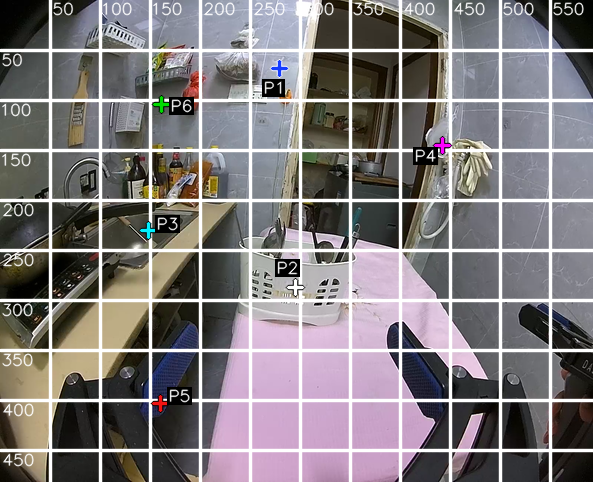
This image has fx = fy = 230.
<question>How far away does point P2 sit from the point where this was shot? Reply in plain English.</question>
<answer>Estimated at 14 inches.</answer>
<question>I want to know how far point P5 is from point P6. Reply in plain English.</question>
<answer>Close to 47 inches.</answer>
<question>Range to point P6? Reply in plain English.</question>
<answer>30 inches or so.</answer>
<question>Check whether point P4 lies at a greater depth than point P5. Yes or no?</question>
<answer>yes</answer>
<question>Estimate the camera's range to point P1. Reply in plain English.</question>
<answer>Maybe 29 inches.</answer>
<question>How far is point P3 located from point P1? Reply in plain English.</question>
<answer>~34 inches</answer>
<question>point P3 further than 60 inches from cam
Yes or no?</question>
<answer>no</answer>
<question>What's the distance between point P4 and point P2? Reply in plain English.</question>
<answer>The distance is about 40 inches.</answer>
